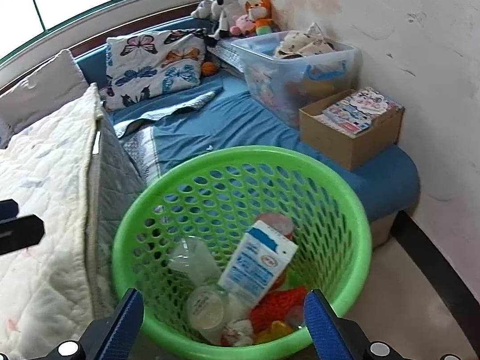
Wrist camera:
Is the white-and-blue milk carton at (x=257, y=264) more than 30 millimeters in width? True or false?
true

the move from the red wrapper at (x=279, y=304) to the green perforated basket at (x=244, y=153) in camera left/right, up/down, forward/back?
left 52 millimeters, up 207 millimeters, back 13 millimeters

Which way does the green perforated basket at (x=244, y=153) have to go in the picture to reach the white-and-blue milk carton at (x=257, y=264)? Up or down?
down

